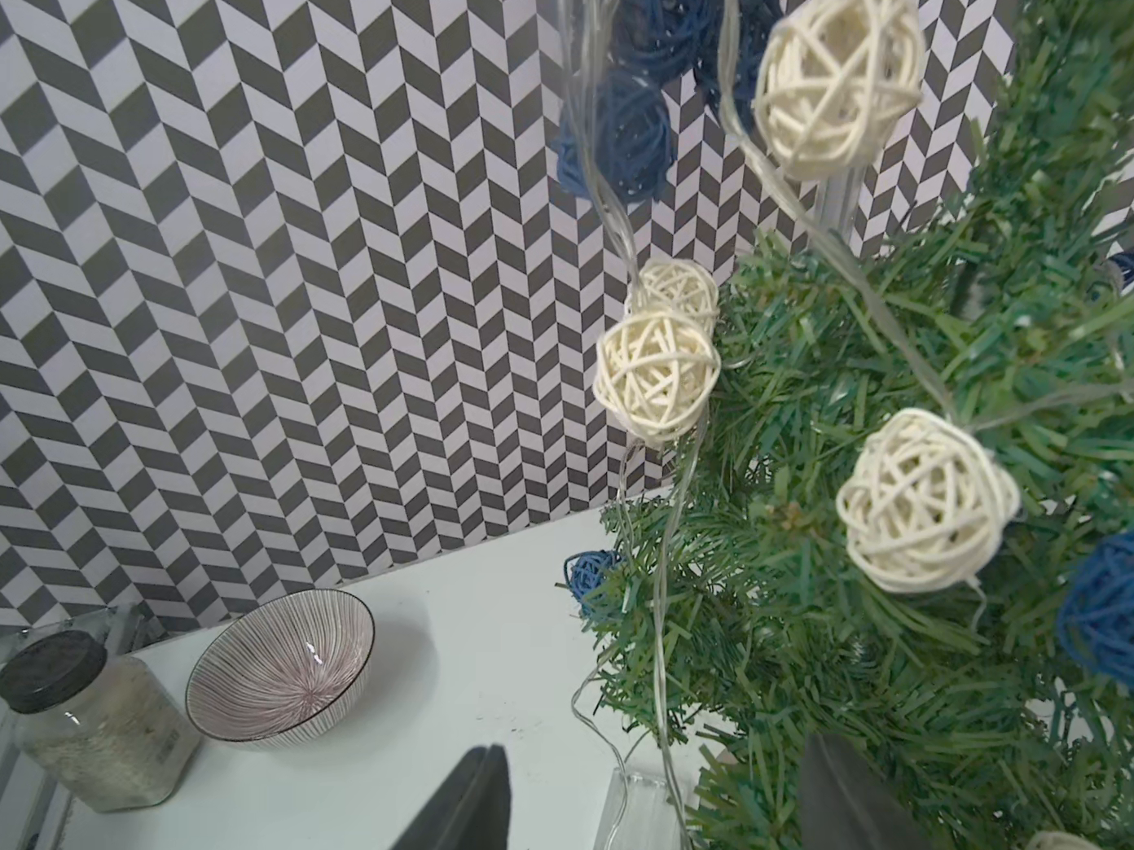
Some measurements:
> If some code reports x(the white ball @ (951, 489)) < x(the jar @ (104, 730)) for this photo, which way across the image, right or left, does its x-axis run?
left
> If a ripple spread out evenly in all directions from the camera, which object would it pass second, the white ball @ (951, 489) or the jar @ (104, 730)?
the jar
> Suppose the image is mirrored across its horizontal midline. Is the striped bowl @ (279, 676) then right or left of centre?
left
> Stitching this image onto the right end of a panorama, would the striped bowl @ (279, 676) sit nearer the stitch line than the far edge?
yes
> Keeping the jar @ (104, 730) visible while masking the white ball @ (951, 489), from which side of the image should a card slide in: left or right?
right
